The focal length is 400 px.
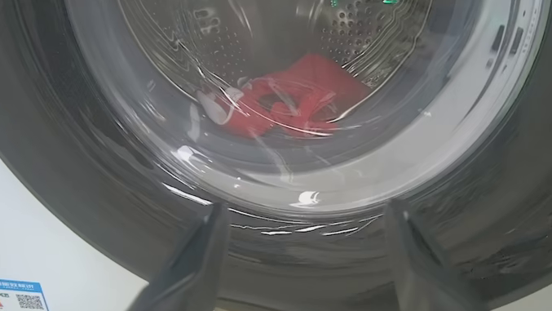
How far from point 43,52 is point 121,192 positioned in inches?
4.97

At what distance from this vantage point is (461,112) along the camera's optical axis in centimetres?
37.6

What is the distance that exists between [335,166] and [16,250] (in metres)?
0.35

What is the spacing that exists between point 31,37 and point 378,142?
1.001ft

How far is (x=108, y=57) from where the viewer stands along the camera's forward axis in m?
0.34

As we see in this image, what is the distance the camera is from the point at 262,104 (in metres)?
0.42

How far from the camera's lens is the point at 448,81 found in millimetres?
367

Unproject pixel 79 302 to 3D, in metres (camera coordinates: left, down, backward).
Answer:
(0.239, 0.180, -0.484)

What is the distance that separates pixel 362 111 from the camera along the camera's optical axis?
16.05 inches

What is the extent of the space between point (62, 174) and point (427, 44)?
344 millimetres

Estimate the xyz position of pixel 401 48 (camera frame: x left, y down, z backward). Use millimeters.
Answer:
(-120, -101, -377)

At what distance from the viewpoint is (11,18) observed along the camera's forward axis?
28.9 cm

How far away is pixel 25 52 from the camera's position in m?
0.30

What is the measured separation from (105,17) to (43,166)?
0.13m

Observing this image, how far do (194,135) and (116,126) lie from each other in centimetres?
7.2

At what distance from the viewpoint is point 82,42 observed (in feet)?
1.08

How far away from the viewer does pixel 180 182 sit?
0.37 meters

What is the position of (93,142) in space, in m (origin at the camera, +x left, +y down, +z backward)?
(0.153, -0.010, -0.344)
